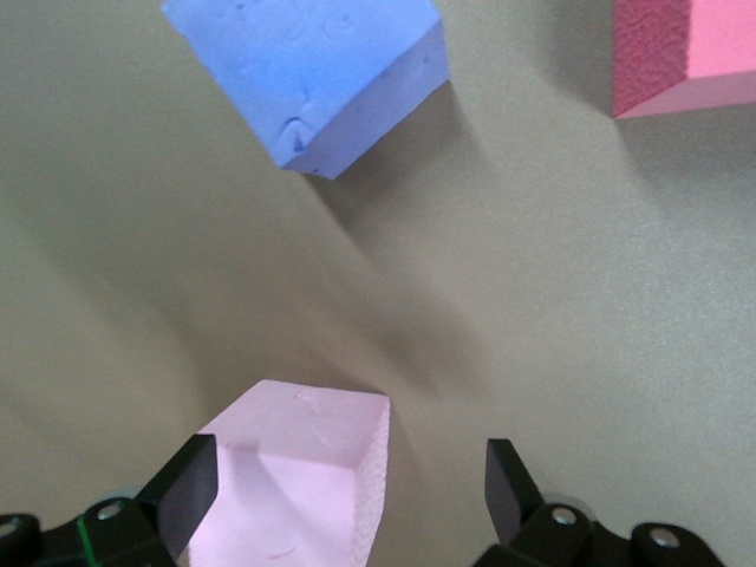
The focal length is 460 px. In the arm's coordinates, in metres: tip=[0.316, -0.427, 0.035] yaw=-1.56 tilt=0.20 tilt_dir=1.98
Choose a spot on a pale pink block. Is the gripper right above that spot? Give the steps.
Pale pink block: at (295, 484)
Where the gripper would land: (352, 461)
Error right in the picture ≈ -0.017 m
Error up in the picture ≈ -0.002 m
Picture right, in the arm's axes = (cos(yaw), sin(yaw)) = (cos(-1.56), sin(-1.56)) = (0.011, -1.000)
Picture up, in the arm's axes = (-sin(yaw), cos(yaw)) = (1.000, 0.011)
Move = error right × picture right + error up × picture up = -0.017 × (0.011, -1.000) + (-0.002) × (1.000, 0.011) = (-0.002, 0.017) m
New position = tip + move = (0.316, -0.427) + (-0.002, 0.017) = (0.314, -0.410) m
Length of the move = √((-0.002)² + 0.017²) = 0.017 m
Lined up (within 0.02 m)? 0.017 < 0.02, so yes
